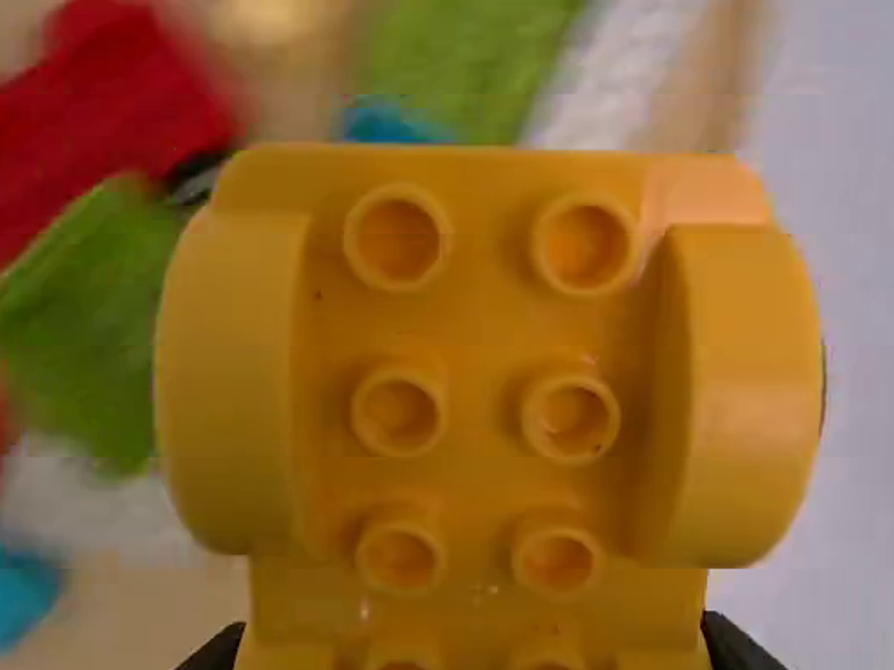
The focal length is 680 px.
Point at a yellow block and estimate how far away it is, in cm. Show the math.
Location: (484, 393)
Edge pixels: (170, 482), (805, 482)
Span in pixels = 805 − 170 = 635 px
Physical span ≈ 5.7 cm
Distance from the camera = focal length × physical span ÷ span in pixels = 680 × 5.7 ÷ 635 = 6.1 cm
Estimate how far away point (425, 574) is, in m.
0.071
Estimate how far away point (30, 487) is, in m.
0.228
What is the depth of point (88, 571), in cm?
23.4
